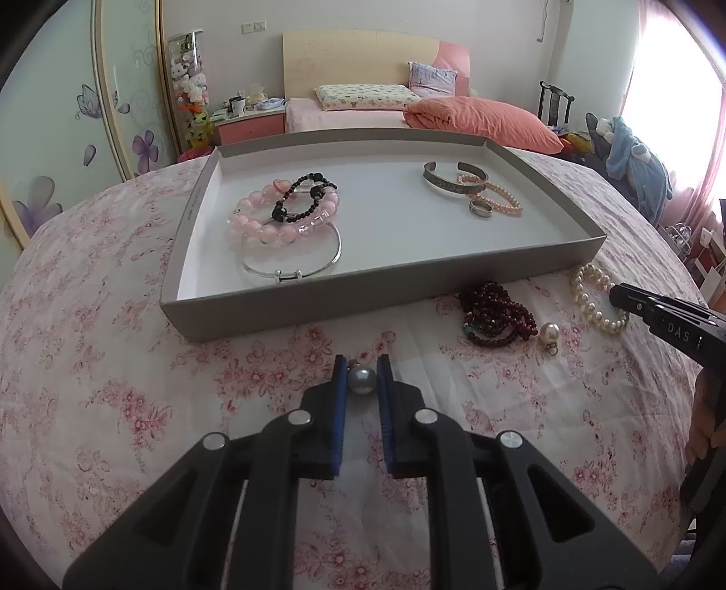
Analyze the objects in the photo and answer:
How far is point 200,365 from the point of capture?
0.12 metres

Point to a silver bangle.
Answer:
[295, 263]

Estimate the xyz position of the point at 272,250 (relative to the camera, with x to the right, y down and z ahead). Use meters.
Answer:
(-0.058, -0.030, 0.173)

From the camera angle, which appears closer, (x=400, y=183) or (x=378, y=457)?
(x=378, y=457)

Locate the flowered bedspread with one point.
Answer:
[114,363]

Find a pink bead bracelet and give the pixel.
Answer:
(288,235)

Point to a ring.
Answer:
(481, 209)

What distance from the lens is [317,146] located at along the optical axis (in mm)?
256

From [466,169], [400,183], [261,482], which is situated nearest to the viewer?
[261,482]

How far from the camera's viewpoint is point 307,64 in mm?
1400

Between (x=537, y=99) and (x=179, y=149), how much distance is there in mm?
3422

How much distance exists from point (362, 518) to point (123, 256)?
0.25 metres

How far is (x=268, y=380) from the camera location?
12.2 cm

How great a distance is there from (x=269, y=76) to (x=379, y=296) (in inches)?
83.90

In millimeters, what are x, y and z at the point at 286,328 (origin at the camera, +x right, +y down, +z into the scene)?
(-39, 17, 141)

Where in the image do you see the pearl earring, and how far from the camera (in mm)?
(362, 380), 118 mm

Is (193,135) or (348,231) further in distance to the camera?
(193,135)

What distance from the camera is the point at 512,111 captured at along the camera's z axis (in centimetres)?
97.4

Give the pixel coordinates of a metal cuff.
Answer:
(449,179)

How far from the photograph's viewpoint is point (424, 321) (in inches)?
5.82

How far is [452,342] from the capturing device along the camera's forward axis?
0.459 ft

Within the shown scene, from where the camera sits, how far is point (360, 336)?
14.0cm

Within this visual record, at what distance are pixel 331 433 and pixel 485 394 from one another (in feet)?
0.29
